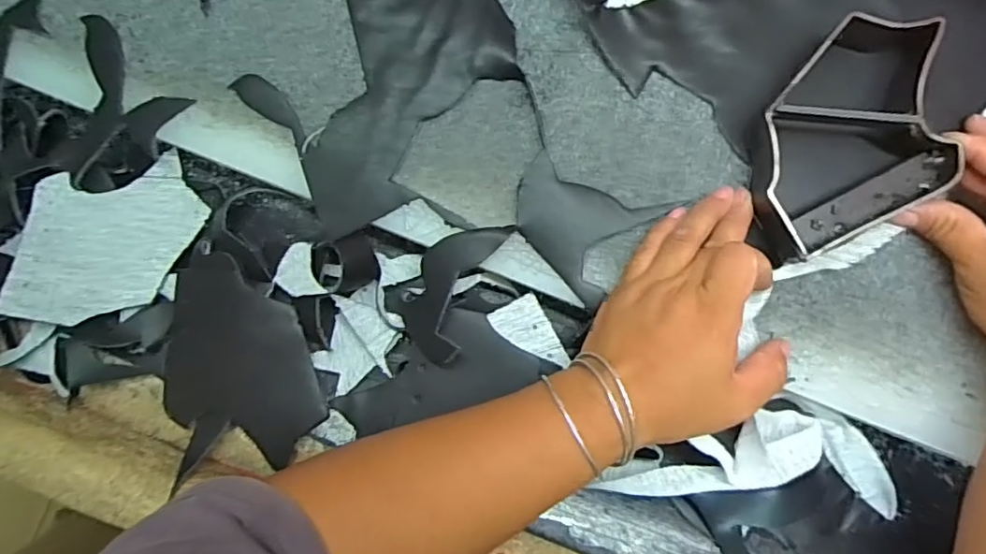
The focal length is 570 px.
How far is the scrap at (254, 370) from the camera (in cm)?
36.9
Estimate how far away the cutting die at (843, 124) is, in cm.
34.0
